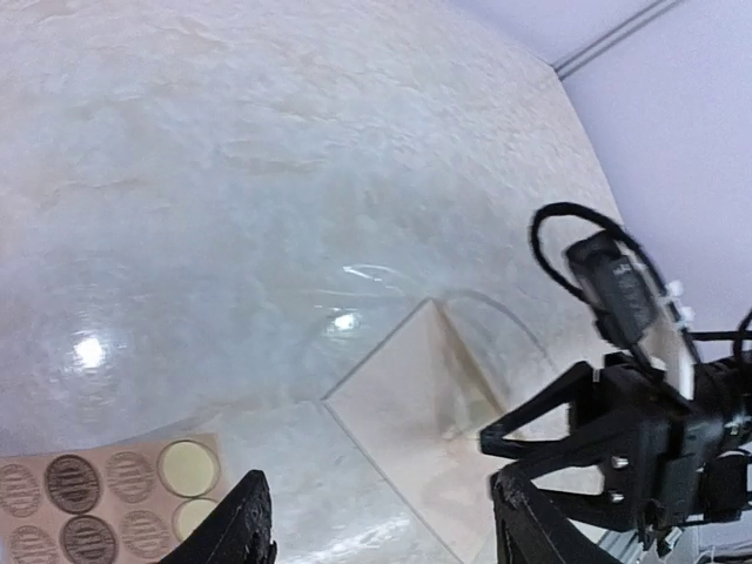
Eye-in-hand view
<question>How far in front of the tool tip does the round dark sticker @ (72, 481) sit along the approach axis, ignoring sideways offset? I need it in cm.</question>
<answer>2.1</answer>
<question>left/right distance from the fingertips to the round dark sticker @ (72, 481)
I need it in cm. Count right as positive.</question>
<answer>-13.7</answer>
<question>vertical offset of the round dark sticker @ (72, 481) from the tool axis in the tool frame? I need it in cm. Positive means up.</question>
<answer>-5.1</answer>
